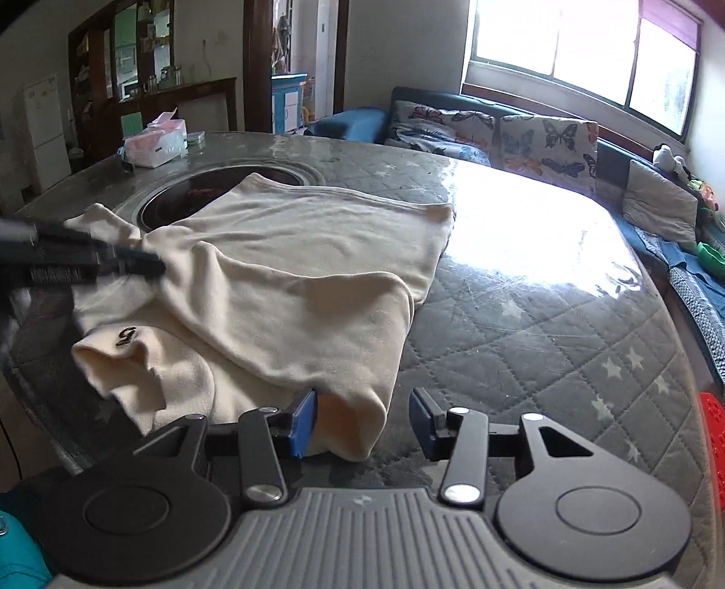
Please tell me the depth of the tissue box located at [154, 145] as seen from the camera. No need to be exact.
Roughly 0.50 m.
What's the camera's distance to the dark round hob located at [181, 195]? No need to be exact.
Roughly 0.42 m.
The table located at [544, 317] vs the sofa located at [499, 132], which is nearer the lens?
The table.
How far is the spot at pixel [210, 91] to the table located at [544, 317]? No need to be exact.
Roughly 2.74 m.
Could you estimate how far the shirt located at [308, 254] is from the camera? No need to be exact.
Roughly 0.29 m.
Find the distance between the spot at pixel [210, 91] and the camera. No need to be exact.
Roughly 1.97 m.
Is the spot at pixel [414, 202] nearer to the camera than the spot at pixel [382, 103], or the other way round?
The spot at pixel [414, 202].
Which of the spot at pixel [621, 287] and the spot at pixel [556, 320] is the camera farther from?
The spot at pixel [621, 287].
